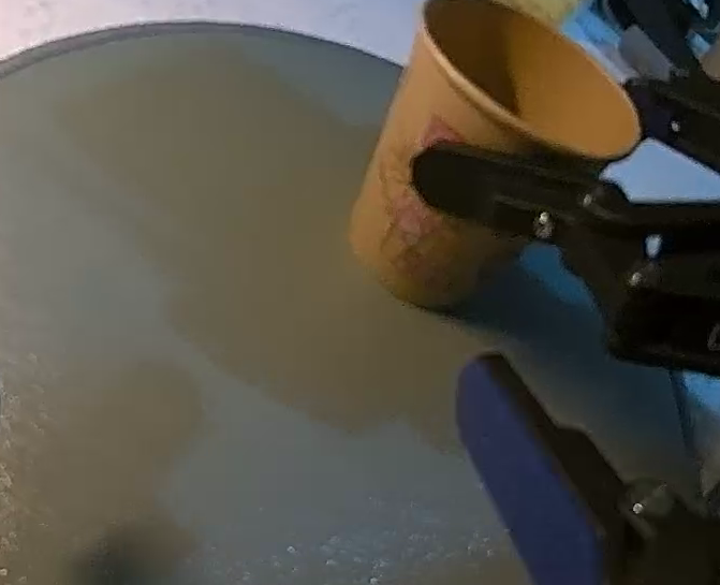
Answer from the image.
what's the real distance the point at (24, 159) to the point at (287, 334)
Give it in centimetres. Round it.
Around 10 centimetres.
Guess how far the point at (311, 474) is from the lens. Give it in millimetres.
The depth is 171 millimetres.
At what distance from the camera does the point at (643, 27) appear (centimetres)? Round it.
Somewhere near 44 centimetres.
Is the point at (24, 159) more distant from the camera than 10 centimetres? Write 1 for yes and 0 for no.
1
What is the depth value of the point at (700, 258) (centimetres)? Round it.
Roughly 12 centimetres.
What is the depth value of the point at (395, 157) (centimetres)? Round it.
18 centimetres.
